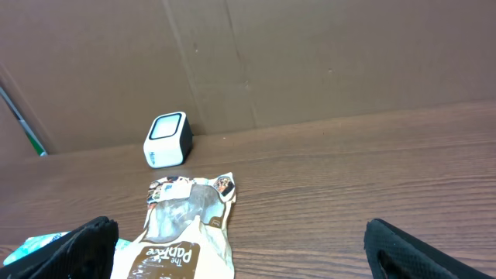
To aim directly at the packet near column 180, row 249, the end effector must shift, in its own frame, down.
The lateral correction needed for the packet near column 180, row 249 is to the left.
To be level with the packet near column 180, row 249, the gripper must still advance 0.137 m.
